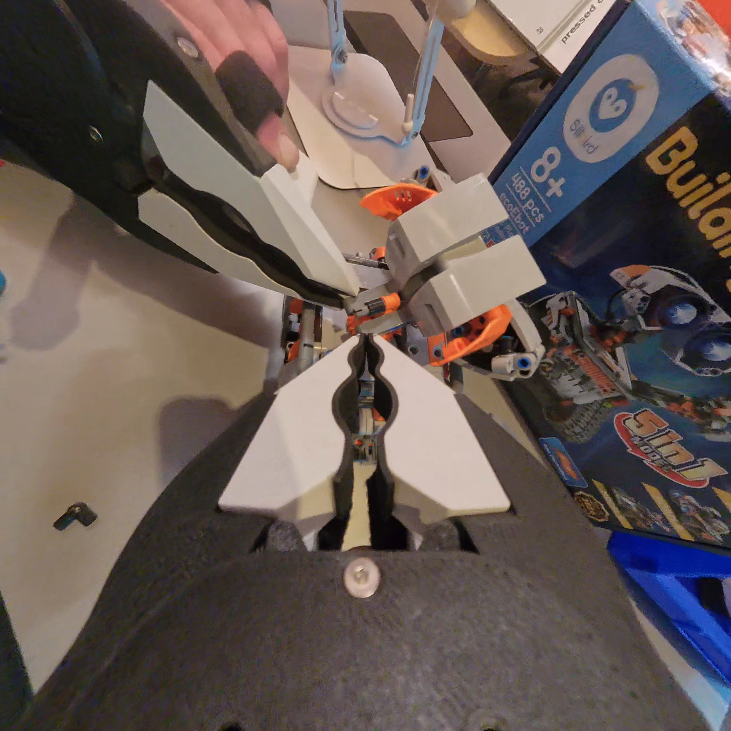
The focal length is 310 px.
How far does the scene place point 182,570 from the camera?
0.176 feet

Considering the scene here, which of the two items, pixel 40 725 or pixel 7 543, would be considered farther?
pixel 7 543

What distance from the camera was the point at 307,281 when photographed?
15.3cm

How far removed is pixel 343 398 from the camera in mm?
100

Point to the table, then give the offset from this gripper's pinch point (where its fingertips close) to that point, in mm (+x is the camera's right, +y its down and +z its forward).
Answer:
(118,316), offset (-196, -24, 90)

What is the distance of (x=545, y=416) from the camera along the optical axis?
0.971 feet

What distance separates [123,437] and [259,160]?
0.213m

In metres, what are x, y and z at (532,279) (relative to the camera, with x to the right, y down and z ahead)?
(0.064, -0.033, 0.117)

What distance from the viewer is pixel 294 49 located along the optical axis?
0.395 m

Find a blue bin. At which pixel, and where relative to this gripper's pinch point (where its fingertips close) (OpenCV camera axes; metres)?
(672,593), offset (0.252, 0.202, 0.100)

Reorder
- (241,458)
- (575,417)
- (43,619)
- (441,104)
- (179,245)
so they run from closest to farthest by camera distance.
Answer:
(241,458) → (179,245) → (43,619) → (575,417) → (441,104)

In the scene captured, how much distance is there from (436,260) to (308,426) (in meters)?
0.087

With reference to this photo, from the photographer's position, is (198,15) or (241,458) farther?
(198,15)

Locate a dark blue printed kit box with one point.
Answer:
(633, 297)

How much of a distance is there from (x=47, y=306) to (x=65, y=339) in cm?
3.0

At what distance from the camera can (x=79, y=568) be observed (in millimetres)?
191

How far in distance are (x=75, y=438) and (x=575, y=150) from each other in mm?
378

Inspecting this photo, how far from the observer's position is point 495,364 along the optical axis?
0.449 ft

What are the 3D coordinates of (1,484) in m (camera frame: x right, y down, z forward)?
(-0.229, 0.075, 0.193)

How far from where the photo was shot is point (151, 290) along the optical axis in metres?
0.256
